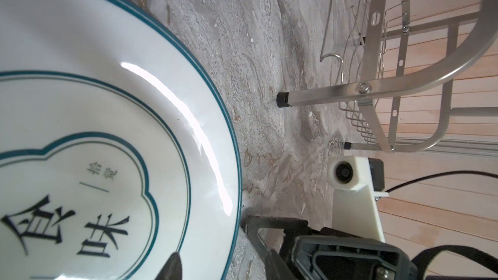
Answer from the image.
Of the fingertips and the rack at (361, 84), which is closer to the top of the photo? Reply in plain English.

The rack at (361, 84) is nearer the top of the photo than the fingertips.

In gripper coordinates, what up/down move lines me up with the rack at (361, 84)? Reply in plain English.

For the arm to point straight at the rack at (361, 84), its up/down shift in the end effector's frame is 2.0 inches up.

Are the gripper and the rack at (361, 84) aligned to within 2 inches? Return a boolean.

false

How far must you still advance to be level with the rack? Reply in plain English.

The forward distance from the fingertips along the gripper's axis to the rack is 4.3 inches.

